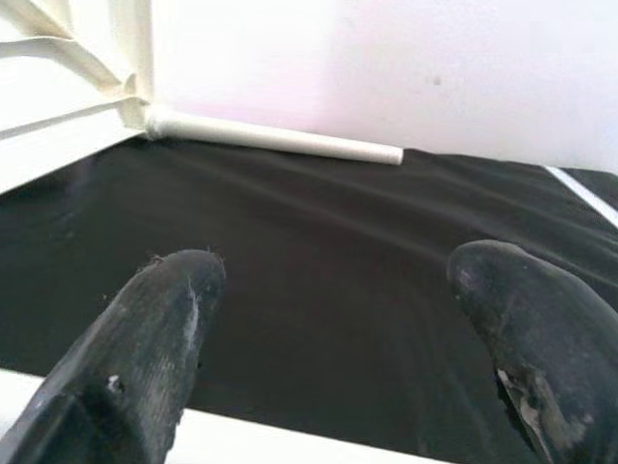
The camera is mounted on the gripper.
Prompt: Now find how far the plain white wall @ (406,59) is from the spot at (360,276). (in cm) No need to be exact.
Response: 42 cm

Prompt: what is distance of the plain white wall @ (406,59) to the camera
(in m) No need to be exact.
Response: 0.60 m

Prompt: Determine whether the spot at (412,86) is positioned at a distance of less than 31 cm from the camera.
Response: no

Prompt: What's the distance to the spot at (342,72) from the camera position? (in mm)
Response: 613 mm

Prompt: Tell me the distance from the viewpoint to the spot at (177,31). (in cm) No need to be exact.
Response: 63 cm

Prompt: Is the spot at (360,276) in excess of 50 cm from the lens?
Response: no

